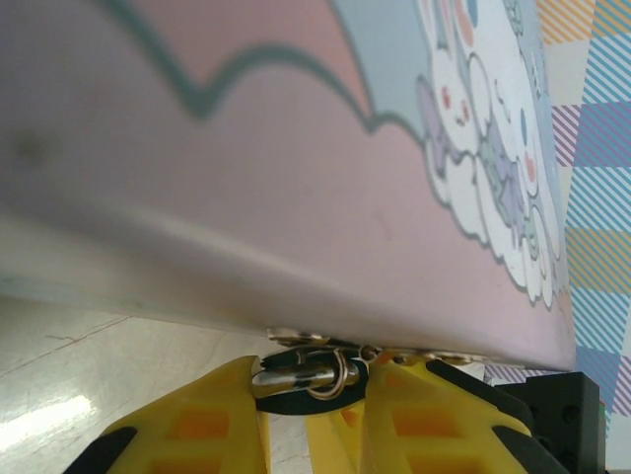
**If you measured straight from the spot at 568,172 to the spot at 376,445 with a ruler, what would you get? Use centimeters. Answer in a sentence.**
My estimate is 64.4 centimeters.

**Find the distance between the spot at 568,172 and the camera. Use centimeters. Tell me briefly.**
Approximately 57.0 centimeters.

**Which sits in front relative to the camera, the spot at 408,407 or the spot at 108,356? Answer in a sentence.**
The spot at 408,407 is closer to the camera.

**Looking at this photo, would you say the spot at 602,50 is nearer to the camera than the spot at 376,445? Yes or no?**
no

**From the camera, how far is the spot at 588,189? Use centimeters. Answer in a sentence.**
The camera is 55.7 centimeters from the spot at 588,189.

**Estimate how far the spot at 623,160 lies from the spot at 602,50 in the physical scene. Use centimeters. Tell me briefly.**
approx 15.6 centimeters

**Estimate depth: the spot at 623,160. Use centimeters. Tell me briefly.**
53.2 centimeters.

